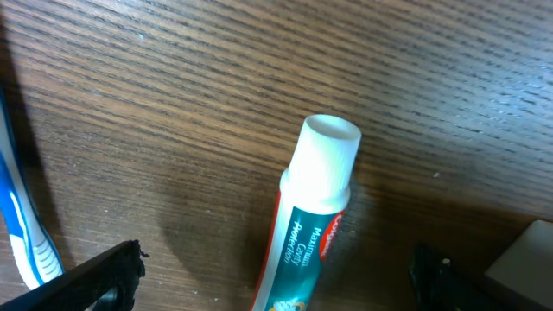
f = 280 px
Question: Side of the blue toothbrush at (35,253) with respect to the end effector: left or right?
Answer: left

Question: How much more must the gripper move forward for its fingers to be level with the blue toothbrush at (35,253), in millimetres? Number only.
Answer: 9

